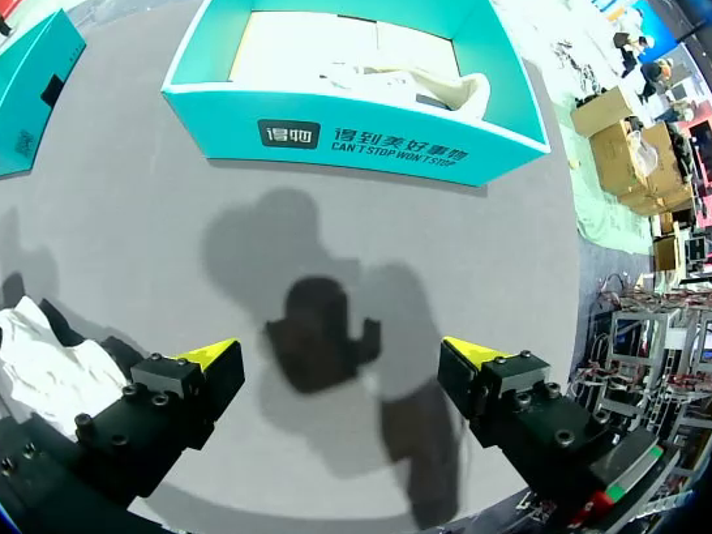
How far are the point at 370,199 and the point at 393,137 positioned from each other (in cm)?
9.5

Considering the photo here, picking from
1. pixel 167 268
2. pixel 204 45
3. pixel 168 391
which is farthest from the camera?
pixel 167 268

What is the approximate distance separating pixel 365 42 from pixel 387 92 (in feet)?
0.644

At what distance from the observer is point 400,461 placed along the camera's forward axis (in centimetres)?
31.8

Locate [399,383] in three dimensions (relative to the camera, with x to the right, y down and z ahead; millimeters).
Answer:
(55, 145, 320)

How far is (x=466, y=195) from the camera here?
34.9cm

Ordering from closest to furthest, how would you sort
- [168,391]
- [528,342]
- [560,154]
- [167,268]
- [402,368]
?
[168,391] → [167,268] → [402,368] → [528,342] → [560,154]

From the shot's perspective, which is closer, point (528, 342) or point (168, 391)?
point (168, 391)

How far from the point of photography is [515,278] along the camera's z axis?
36.4 cm

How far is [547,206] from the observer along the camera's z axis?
388mm

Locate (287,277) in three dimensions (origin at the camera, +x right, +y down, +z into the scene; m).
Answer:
(-0.075, 0.012, 0.297)

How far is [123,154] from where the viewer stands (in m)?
0.251

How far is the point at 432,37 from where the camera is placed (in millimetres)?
346

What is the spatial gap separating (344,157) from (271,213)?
10.2 cm

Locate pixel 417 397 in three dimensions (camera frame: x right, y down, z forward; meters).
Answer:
(0.081, 0.170, 0.325)

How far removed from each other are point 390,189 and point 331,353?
20.4 centimetres

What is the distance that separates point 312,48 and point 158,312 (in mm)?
410

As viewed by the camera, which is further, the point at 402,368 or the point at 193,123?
the point at 402,368

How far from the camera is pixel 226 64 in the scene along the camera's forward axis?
257 mm

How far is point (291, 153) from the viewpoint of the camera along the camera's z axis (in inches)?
10.75

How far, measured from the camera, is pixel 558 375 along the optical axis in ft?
1.273

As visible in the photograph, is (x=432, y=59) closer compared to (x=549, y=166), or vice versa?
(x=432, y=59)

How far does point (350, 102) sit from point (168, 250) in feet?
0.832
